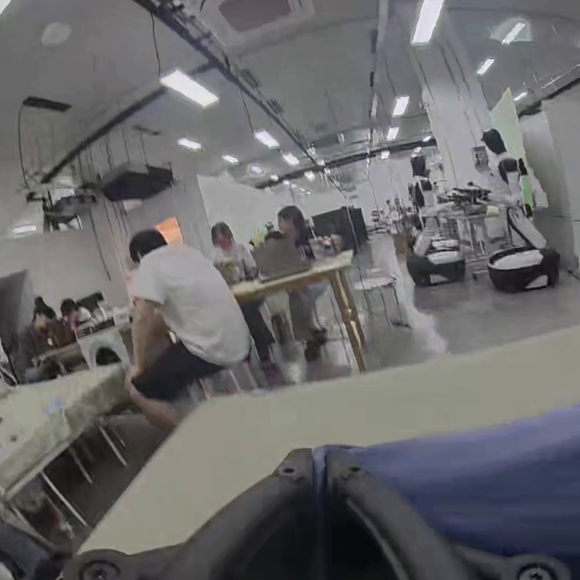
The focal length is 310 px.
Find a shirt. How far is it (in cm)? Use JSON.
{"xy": [175, 277], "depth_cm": 132.1}
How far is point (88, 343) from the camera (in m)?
2.12
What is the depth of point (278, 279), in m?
1.79
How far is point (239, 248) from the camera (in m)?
2.66
